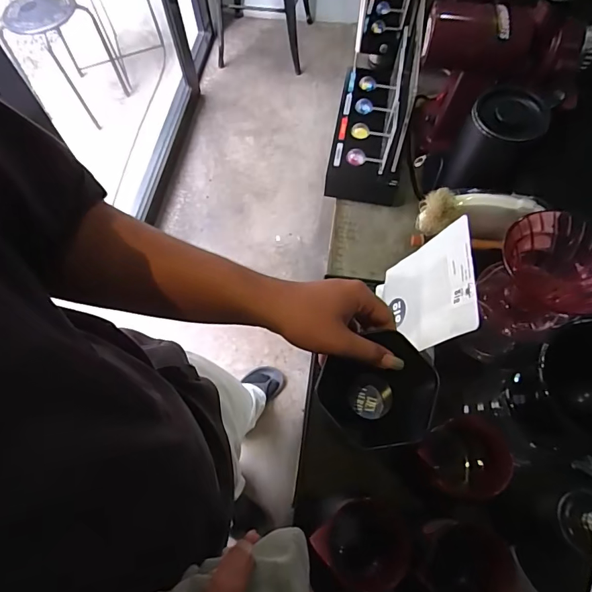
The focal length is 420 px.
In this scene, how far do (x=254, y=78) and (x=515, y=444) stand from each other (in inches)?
80.57

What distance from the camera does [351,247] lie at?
2.130 feet

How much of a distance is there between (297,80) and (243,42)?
345 millimetres

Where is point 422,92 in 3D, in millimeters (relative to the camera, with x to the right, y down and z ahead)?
(233, -375, 778)

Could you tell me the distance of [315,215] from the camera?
1.658 metres

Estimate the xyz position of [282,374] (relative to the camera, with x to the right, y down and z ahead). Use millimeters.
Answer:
(-43, 256, 1388)

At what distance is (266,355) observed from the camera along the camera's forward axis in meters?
1.415

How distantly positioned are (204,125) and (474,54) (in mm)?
1529

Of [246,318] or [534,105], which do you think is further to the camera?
[534,105]

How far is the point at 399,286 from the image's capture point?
540 mm

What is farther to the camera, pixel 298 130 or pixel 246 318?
pixel 298 130

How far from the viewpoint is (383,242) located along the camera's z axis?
0.651 meters

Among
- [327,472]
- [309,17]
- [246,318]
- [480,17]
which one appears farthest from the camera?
[309,17]

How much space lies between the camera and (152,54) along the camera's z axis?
2.036 metres

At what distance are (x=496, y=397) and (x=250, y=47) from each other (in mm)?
2148

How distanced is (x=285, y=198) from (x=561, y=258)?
1.358 m

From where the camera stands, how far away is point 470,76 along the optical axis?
2.022 feet

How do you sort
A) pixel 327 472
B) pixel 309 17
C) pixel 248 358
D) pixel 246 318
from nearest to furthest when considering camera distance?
pixel 246 318
pixel 327 472
pixel 248 358
pixel 309 17

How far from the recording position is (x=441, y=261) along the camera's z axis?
46.6cm

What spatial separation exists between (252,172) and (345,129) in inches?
45.75

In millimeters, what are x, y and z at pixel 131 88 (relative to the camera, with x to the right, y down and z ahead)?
(-767, -968, 1978)

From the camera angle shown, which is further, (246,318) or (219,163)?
(219,163)

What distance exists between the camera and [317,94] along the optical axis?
6.595ft
